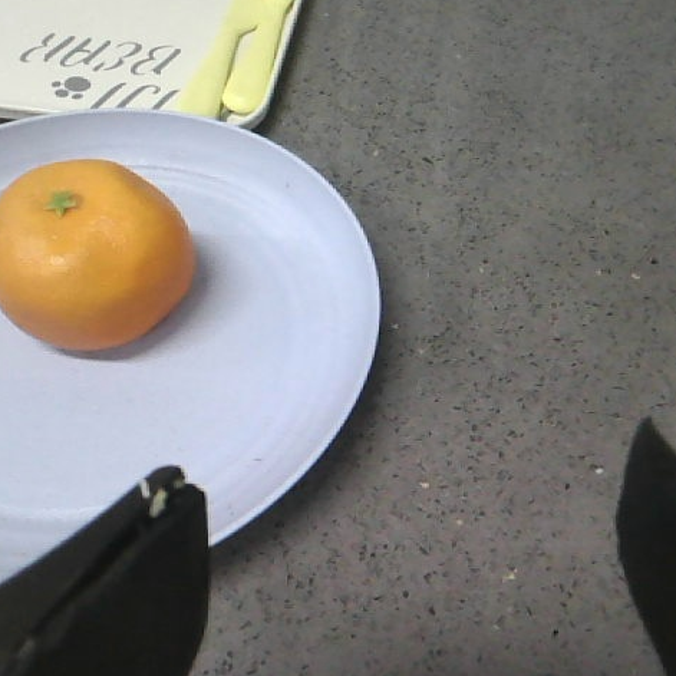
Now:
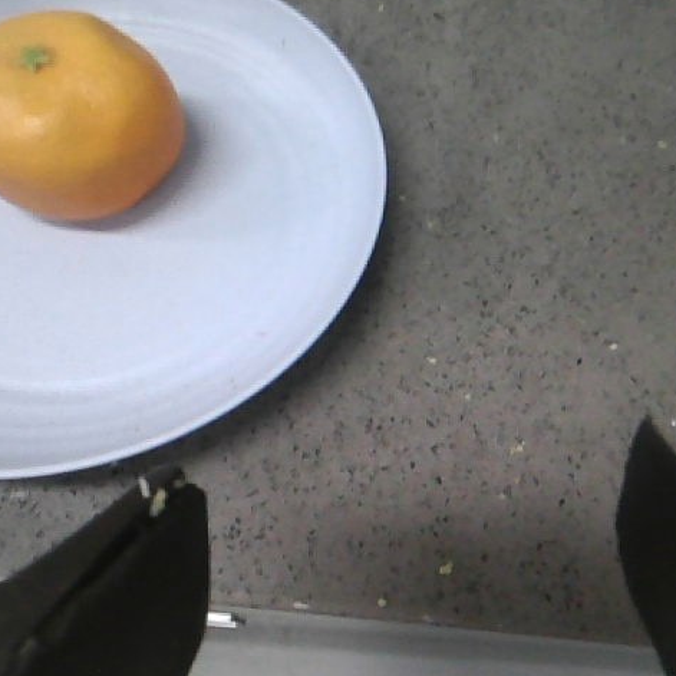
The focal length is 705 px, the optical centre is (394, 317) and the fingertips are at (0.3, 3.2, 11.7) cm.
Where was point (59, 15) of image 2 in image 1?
[86, 163]
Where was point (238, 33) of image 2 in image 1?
[246, 177]
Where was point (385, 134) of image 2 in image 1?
[379, 266]
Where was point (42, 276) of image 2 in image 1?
[53, 404]
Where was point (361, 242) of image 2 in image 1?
[356, 369]
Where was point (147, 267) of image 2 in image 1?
[153, 395]
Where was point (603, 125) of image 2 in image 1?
[580, 258]
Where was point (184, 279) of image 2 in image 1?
[187, 406]
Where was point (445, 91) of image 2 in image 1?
[434, 227]
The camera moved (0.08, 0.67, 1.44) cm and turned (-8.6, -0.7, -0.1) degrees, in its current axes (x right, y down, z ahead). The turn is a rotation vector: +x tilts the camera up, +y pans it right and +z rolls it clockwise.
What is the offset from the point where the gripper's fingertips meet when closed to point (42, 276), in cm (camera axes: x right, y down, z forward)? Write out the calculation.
In image 1: (53, 404)
Lens distortion: small, but the point shifts too little to triangulate reliably
Depth ≈ 26.1 cm
Right of the camera = (x − centre x) × depth / focal length = (42 − 394) × 26.1 / 705 = -13.0 cm
Down from the camera = (y − centre y) × depth / focal length = (276 − 317) × 26.1 / 705 = -1.5 cm
Offset = (right, down, depth) − fingertips = (-13.0, -1.5, 26.1) − (0.3, 3.2, 11.7) = (-13.3, -4.7, 14.4) cm
Between the fingers? no
